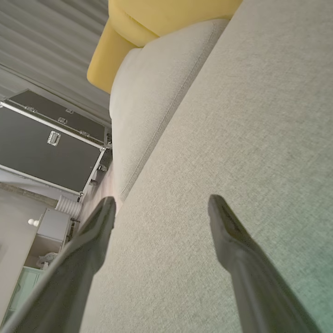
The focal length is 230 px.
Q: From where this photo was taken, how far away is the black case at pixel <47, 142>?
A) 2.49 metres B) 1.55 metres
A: A
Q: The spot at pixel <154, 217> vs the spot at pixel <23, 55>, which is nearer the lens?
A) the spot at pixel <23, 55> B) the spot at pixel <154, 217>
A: B
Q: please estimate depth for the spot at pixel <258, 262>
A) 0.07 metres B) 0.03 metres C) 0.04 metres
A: A
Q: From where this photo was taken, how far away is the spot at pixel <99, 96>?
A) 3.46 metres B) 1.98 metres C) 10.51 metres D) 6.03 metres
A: A
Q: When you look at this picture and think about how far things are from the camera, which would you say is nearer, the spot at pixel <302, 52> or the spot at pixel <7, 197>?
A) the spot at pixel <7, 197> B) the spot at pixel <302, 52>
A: B
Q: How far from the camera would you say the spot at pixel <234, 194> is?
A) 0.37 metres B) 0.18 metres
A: B
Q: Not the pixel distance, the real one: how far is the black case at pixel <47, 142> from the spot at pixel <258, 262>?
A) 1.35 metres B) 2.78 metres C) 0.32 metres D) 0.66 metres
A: B
